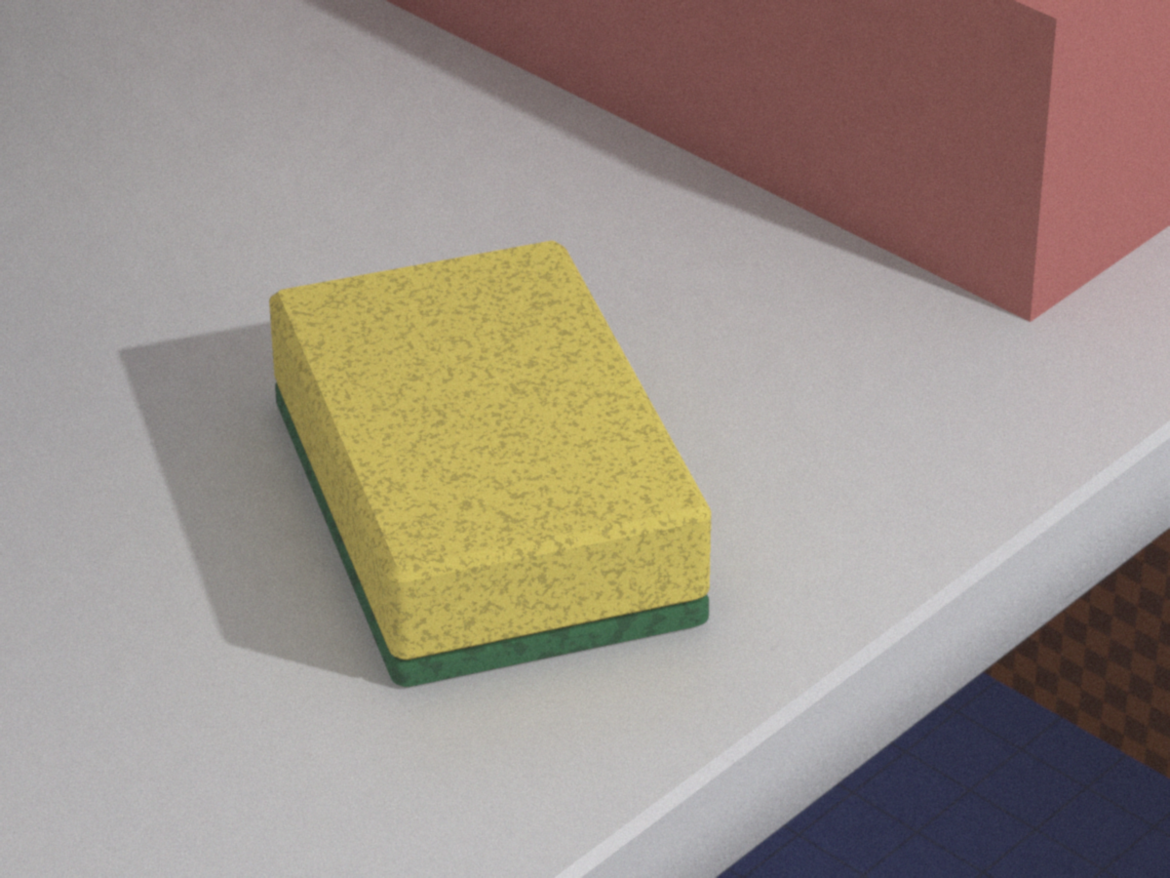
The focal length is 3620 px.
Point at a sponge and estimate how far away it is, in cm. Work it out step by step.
Position in the image: (487, 463)
Edges: (314, 494), (661, 421)
Span in the image = sqrt((661 - 314)^2 + (494 - 421)^2) = 355 px
Real span: about 7.3 cm
Distance from the camera = focal length * real span / span in the image = 3620 * 7.3 / 355 = 74.4 cm
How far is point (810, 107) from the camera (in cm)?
79.3
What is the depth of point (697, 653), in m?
0.69
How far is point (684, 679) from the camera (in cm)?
68.4
